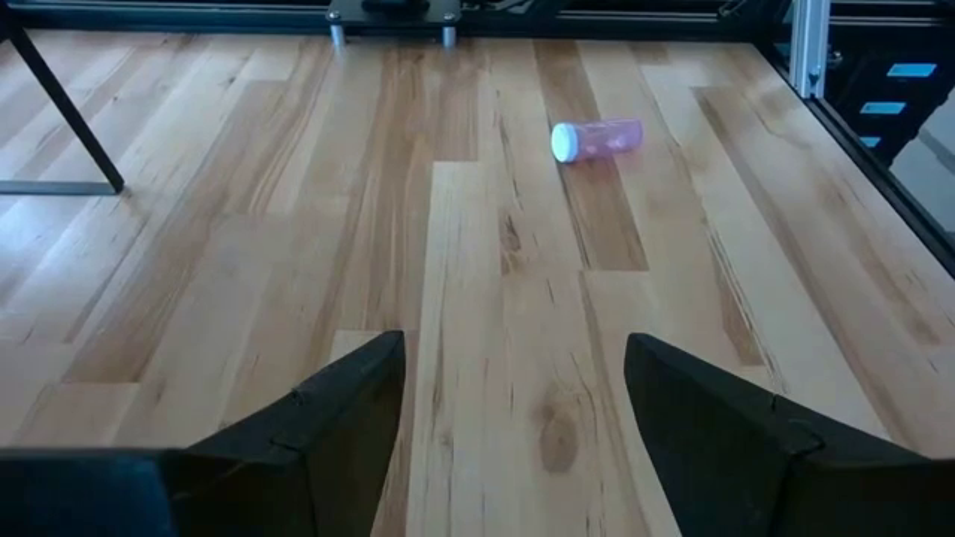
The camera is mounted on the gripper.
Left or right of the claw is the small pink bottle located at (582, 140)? right
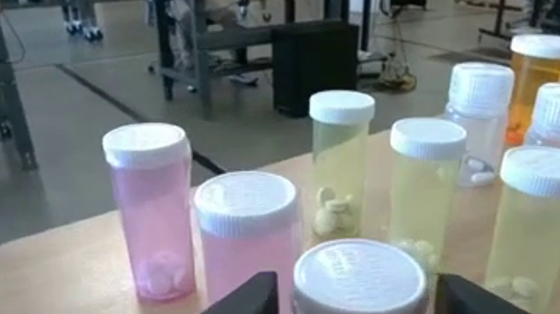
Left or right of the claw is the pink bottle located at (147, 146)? left
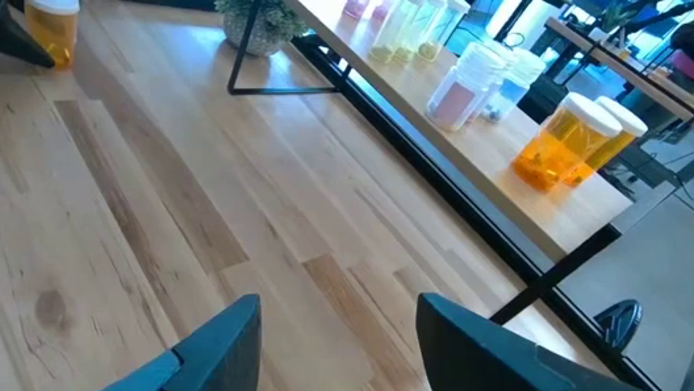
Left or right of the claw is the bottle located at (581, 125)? right
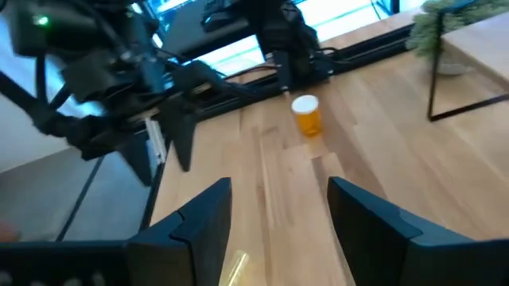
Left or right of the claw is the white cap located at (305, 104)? right
